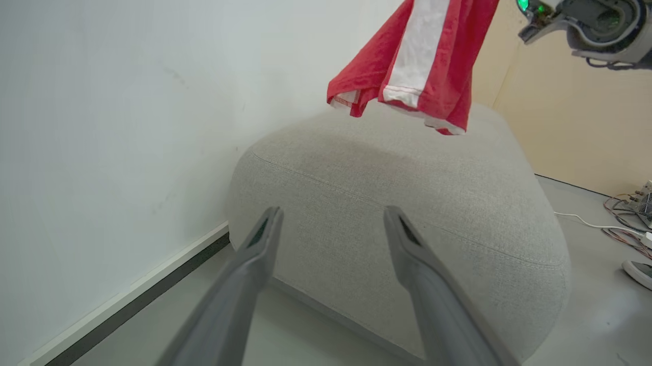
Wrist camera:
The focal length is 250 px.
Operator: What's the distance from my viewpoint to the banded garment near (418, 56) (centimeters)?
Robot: The depth is 24.0 cm.
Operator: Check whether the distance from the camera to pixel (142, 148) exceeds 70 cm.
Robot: No.
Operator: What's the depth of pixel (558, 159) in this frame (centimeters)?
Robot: Maybe 122.0 cm.
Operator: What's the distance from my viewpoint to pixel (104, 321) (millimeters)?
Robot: The depth is 415 mm.
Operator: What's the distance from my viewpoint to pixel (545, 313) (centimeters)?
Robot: The camera is 29.4 cm from pixel (545, 313).
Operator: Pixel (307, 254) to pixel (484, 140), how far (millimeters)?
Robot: Somewhere around 457 mm.
